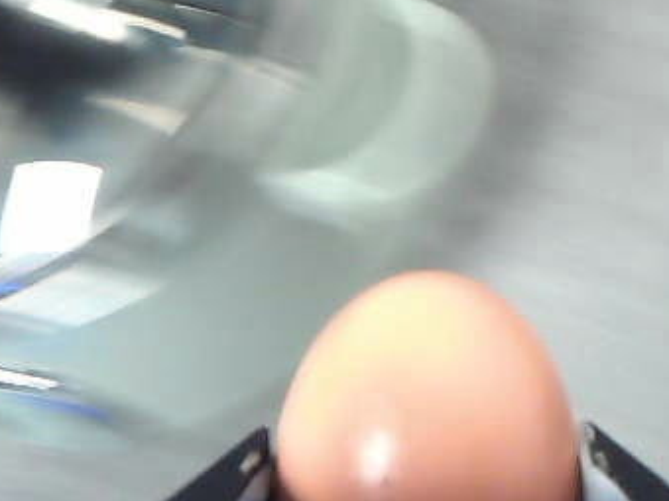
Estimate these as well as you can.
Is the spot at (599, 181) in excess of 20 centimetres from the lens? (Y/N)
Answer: Y
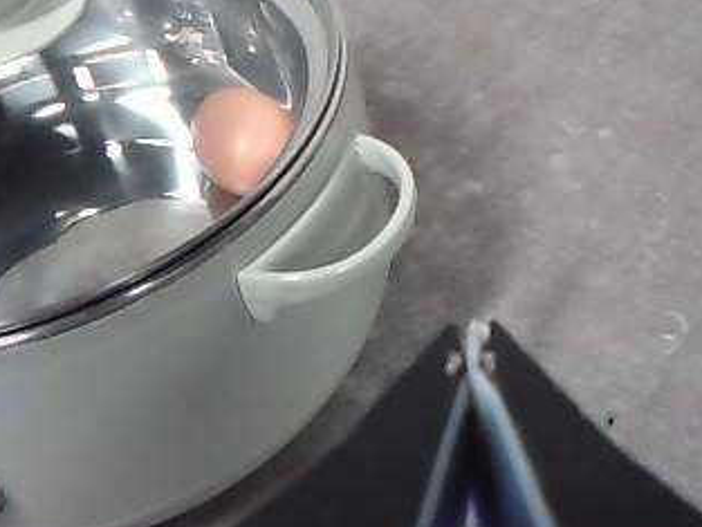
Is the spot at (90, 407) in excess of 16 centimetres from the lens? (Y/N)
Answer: Y
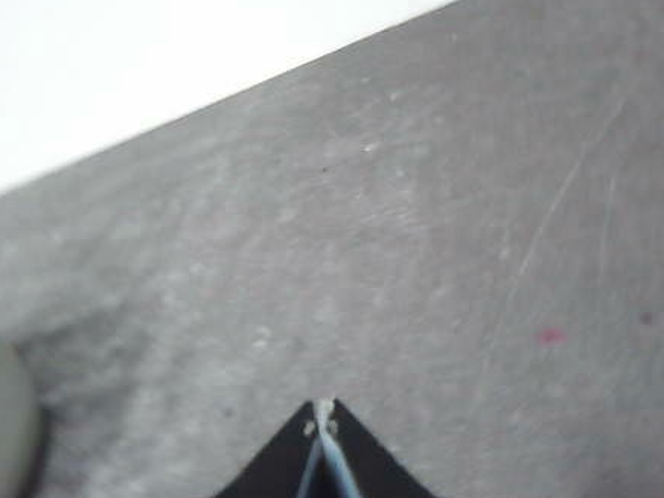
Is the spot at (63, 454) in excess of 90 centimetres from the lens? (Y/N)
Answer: N
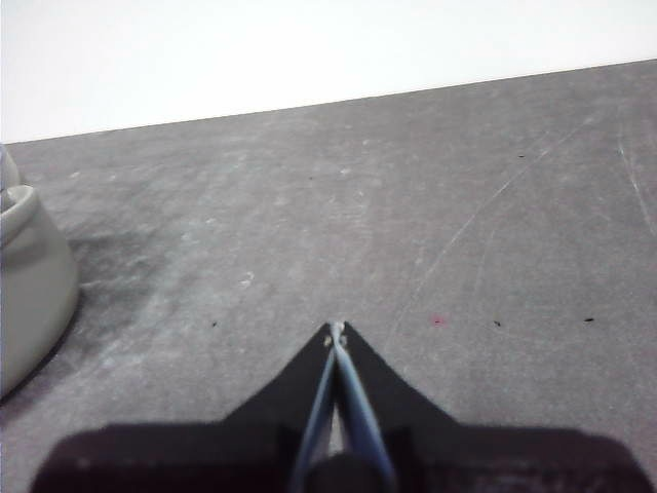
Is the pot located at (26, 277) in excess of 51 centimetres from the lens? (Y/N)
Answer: N
